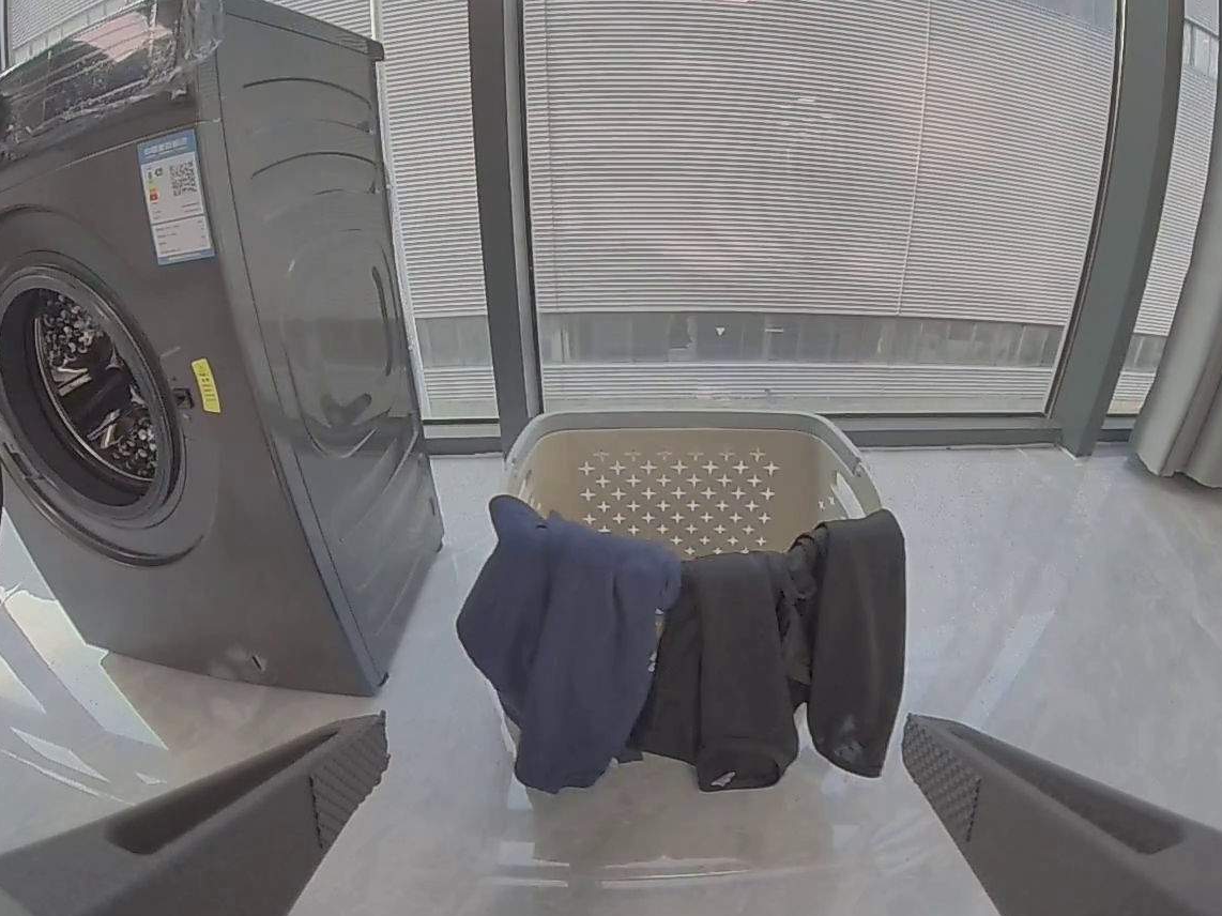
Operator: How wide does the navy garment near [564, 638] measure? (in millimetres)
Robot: 189 mm
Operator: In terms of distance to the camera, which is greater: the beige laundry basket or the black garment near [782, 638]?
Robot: the beige laundry basket
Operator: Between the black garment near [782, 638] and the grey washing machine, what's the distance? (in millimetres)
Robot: 585 mm
